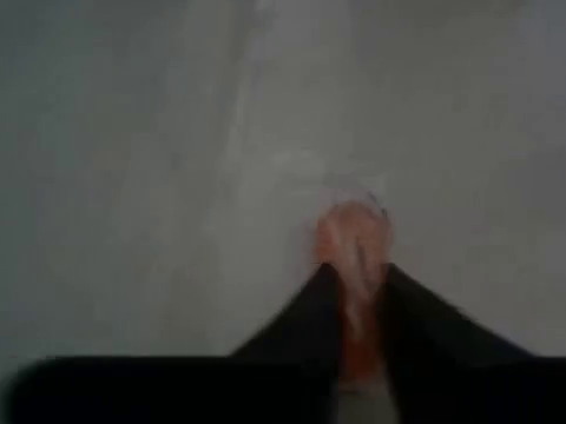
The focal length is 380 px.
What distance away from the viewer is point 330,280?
0.298 feet

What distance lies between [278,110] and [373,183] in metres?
0.046

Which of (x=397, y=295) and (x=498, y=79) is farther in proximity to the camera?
(x=498, y=79)

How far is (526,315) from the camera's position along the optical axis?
0.365 ft

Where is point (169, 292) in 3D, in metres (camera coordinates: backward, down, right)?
(-0.113, 0.023, -0.032)

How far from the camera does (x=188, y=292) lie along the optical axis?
0.369 ft

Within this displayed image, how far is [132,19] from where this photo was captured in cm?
16.7

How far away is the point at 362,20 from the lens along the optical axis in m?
0.170

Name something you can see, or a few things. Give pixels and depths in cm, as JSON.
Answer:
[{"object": "orange-wrapped candy", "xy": [353, 240], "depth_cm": 11.6}]

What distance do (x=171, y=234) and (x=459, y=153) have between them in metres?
0.106

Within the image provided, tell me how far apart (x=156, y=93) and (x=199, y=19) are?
0.146 ft

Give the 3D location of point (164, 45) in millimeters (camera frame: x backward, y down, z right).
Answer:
(-160, -68, -47)

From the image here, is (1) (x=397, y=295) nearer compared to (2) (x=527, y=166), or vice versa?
(1) (x=397, y=295)

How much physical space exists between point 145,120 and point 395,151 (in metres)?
0.091

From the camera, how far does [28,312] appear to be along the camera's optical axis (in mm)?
112

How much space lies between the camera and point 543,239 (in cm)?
12.3

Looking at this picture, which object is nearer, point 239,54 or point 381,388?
point 381,388

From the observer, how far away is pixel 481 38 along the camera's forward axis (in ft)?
0.549
